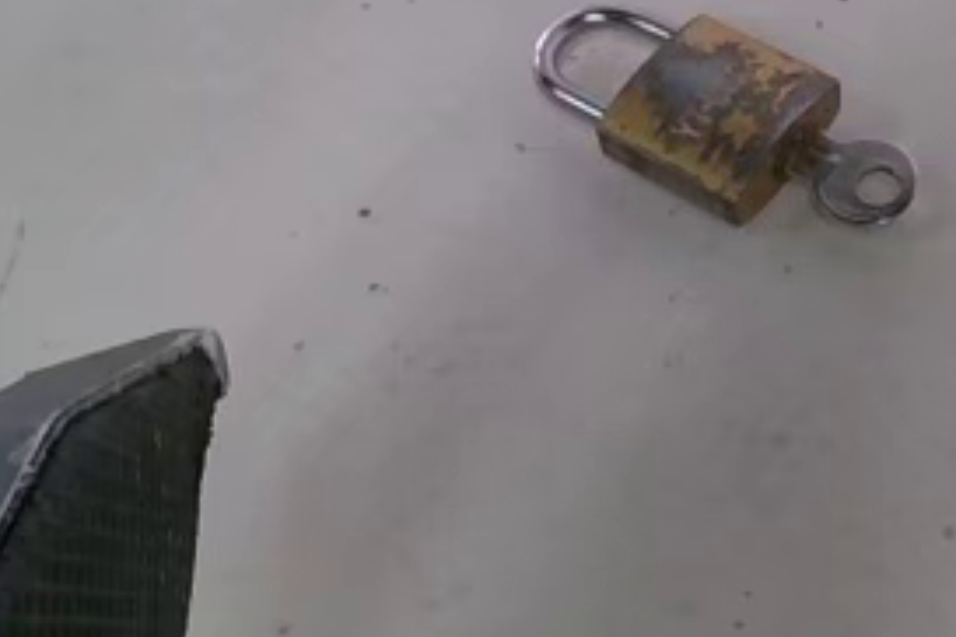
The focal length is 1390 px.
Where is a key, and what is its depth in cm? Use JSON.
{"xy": [856, 183], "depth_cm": 16.5}
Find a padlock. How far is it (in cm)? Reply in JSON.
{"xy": [705, 110], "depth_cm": 16.5}
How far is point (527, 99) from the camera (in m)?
0.184
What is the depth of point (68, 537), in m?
0.072
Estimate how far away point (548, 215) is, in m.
0.173
